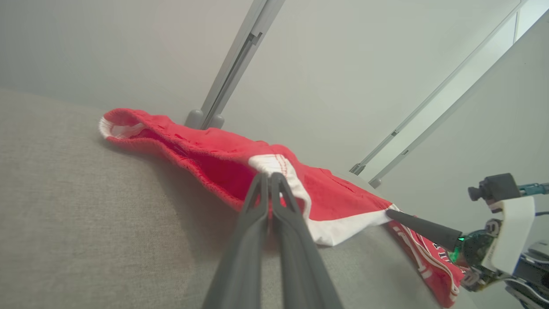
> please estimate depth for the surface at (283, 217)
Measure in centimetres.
~7.8 centimetres
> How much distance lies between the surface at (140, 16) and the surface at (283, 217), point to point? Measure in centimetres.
~54.6 centimetres
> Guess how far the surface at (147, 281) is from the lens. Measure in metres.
~0.126 metres
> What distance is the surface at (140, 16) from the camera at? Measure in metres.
~0.438 metres
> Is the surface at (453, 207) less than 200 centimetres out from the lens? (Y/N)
Y
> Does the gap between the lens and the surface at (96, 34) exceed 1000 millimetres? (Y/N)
N
